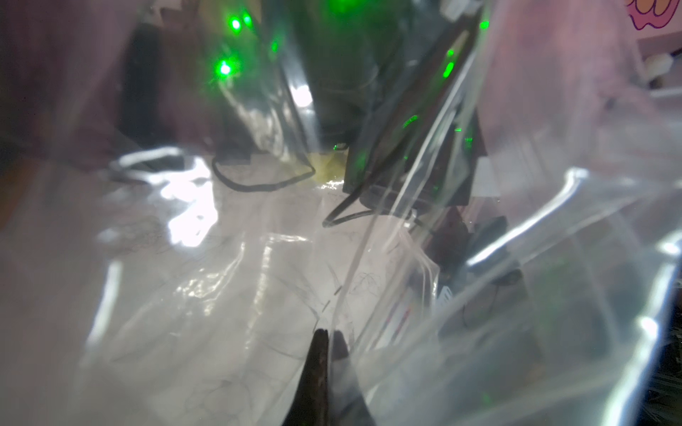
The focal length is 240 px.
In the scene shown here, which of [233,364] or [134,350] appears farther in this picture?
[233,364]

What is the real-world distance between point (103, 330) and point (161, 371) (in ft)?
0.190

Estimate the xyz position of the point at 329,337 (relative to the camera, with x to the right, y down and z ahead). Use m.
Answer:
(0.000, 0.045, 0.088)

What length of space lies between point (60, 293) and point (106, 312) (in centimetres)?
3.4

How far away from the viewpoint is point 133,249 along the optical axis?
21.5cm

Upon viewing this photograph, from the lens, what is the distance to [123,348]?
0.202 meters

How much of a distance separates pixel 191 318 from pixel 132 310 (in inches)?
1.89

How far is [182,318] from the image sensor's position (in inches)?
8.91

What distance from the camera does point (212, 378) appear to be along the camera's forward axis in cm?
23.2

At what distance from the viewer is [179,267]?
0.231m

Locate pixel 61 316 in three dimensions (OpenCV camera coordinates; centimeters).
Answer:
(-21.0, 7.9, 18.6)

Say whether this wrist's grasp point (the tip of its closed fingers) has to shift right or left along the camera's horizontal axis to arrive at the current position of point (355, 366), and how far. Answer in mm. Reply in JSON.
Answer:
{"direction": "right", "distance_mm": 25}

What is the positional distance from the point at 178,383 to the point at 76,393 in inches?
2.71

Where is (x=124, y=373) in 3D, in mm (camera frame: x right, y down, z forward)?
(-172, 130, 200)

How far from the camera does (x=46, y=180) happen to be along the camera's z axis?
0.192 metres

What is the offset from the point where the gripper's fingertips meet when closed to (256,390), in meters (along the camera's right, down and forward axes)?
(-0.077, 0.129, 0.155)

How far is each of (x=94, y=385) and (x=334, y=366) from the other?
0.782 feet

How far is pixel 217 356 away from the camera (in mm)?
237

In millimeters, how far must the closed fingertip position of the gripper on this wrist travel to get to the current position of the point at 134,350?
211

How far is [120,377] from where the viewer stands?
199 millimetres

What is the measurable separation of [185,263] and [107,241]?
63 millimetres

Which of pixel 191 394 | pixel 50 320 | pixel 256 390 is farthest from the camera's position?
pixel 256 390

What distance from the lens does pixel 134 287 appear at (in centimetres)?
21.1

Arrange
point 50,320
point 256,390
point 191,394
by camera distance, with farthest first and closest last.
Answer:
point 256,390, point 191,394, point 50,320

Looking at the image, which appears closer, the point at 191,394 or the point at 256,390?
the point at 191,394

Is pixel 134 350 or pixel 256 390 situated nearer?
pixel 134 350
